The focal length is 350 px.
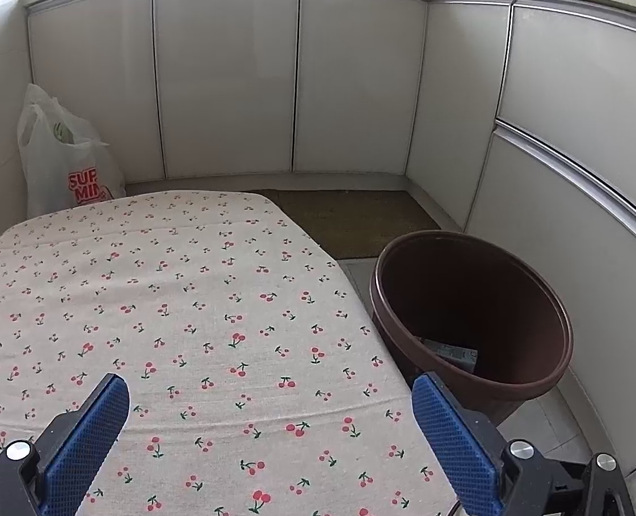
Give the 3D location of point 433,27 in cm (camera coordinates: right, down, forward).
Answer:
(37.9, -71.0, 86.8)

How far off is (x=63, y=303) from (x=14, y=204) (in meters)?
0.652

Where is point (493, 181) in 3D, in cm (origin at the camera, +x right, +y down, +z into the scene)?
(42.7, -18.8, 75.8)

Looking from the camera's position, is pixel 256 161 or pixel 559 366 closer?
pixel 559 366

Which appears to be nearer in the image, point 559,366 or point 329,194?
point 559,366

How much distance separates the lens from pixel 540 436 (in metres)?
0.499

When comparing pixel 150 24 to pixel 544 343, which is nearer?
pixel 544 343

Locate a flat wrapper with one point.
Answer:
(451,352)

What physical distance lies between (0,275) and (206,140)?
2.468 ft

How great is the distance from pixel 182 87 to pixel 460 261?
854mm

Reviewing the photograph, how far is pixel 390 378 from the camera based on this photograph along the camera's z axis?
0.296 metres

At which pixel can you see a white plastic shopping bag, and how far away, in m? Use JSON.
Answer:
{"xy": [68, 165], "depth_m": 0.713}

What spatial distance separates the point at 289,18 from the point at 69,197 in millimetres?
778

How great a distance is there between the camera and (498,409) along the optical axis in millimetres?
285

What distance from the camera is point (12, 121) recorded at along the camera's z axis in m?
0.619

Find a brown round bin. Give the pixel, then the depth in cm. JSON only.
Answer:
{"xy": [471, 312], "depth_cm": 49.9}

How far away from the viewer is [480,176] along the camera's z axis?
80.4 cm

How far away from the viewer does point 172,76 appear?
0.834 meters

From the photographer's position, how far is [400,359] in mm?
315

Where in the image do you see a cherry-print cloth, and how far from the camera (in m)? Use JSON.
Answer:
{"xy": [169, 320], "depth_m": 0.326}

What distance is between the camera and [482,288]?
476mm
